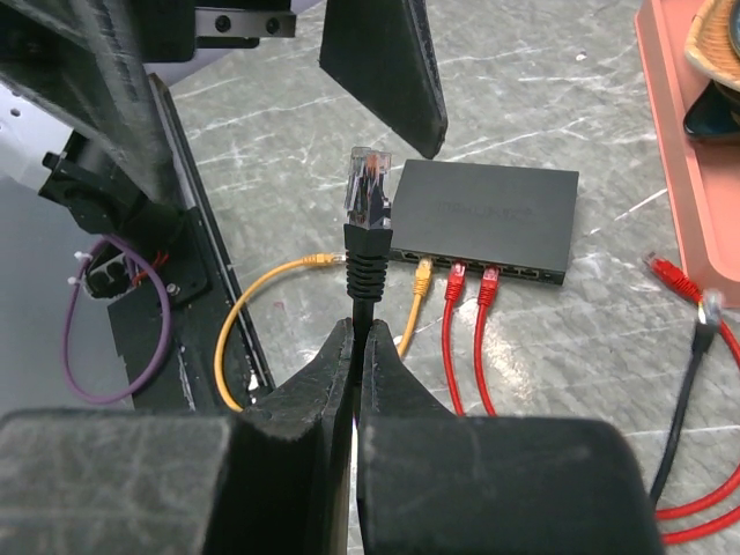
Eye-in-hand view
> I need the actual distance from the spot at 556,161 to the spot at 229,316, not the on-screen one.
34.7 cm
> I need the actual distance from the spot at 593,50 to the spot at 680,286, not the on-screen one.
28.5 cm
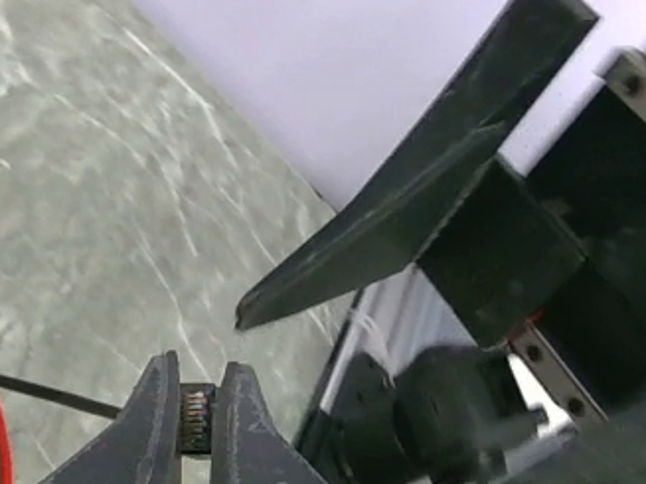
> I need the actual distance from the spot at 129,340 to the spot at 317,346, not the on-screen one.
18.6 cm
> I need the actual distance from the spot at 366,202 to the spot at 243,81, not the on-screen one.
57.7 cm
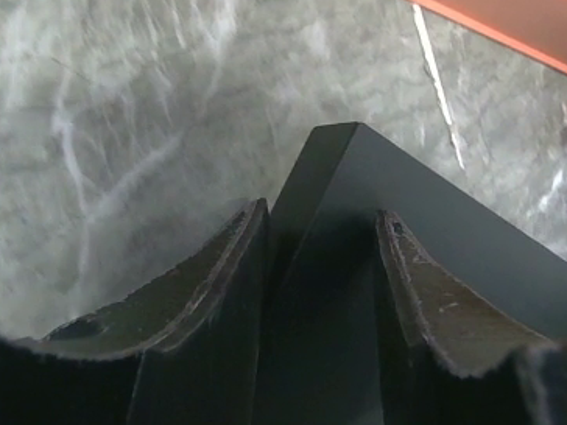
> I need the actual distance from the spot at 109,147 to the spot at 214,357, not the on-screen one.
8.1 cm
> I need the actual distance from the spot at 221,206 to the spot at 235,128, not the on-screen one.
2.1 cm
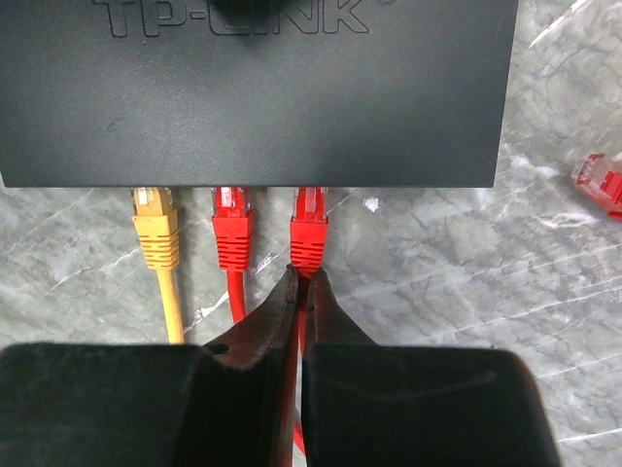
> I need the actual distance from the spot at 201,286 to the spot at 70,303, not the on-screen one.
6.0 cm
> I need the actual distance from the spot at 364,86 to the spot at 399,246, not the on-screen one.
6.7 cm
